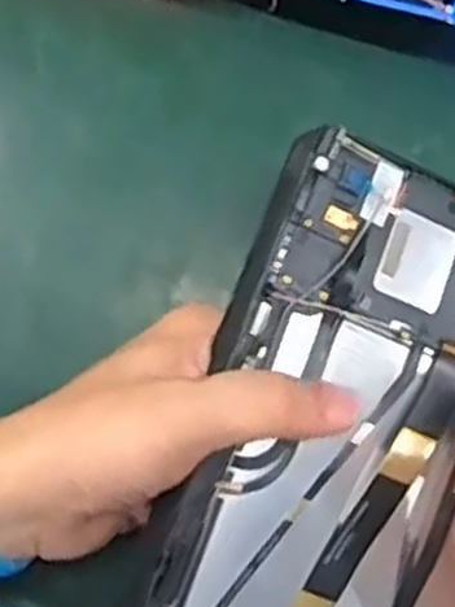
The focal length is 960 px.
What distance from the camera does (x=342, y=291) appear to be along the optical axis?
33.8 centimetres

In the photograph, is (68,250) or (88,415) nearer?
(88,415)

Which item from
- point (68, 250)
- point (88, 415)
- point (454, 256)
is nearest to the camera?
point (88, 415)

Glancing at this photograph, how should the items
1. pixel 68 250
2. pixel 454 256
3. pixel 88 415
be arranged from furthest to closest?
1. pixel 68 250
2. pixel 454 256
3. pixel 88 415

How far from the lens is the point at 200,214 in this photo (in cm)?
42.1

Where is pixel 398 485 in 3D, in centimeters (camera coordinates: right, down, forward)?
(6.0, 6.3, 34.0)

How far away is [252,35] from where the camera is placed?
43.9 centimetres

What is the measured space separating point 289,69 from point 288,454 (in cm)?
19.0

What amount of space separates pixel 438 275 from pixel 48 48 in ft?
0.696

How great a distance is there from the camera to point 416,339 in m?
0.351

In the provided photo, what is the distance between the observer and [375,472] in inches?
13.33

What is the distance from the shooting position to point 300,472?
335 millimetres

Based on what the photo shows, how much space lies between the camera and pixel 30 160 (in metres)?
0.433

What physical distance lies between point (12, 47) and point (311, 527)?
255mm

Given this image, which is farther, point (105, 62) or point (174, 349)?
point (105, 62)

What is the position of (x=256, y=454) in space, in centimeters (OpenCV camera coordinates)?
(1.0, 5.0, 33.1)

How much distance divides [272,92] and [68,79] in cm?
9.4

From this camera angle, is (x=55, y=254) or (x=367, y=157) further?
(x=55, y=254)

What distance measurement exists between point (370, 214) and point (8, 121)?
185mm

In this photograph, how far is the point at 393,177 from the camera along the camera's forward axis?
13.51 inches

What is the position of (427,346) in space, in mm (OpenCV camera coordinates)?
(73, 16, 351)

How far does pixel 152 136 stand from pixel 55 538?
0.582 ft

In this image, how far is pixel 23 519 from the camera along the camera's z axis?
1.101ft
